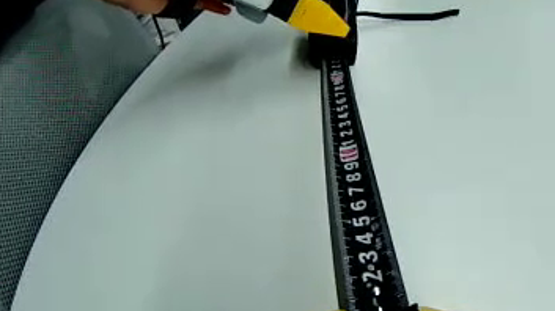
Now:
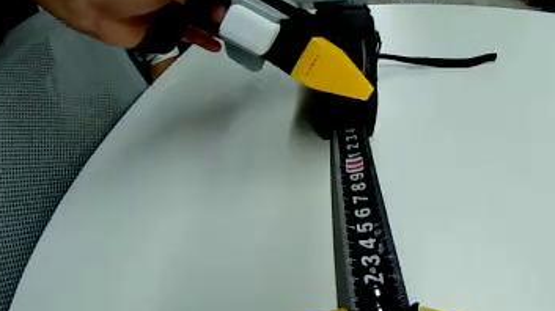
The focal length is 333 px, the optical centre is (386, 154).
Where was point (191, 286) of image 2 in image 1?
[215, 165]
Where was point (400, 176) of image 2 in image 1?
[375, 88]
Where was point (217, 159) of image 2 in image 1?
[232, 88]
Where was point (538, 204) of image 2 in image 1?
[484, 104]
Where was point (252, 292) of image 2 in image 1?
[264, 161]
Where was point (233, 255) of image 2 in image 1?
[249, 142]
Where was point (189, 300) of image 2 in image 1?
[214, 173]
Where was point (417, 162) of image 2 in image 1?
[389, 79]
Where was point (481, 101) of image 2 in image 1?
[444, 42]
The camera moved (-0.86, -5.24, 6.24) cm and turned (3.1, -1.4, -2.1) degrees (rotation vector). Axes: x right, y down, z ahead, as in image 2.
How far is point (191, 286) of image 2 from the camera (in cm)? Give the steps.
Same point in image 1: (215, 165)
Lens distortion: too large to triangulate
Estimated depth ≈ 13.6 cm
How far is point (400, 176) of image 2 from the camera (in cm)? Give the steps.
Same point in image 1: (375, 88)
Lens distortion: small
Corrected for the turn = (375, 88) rotated by (-3.1, 1.4, 2.1) degrees = (385, 106)
Shift in y = 106 − 176 = -70 px
Pixels from centre = 106 − 154 = -48 px
Depth = (focal length × move down − pixels from centre × move ahead) / shift = (333 × (-5.24) − (-48) × 6.24) / (-70) = (-1744.92 − (-299.52)) / (-70) = -1445.4 / (-70) = 20.6 cm
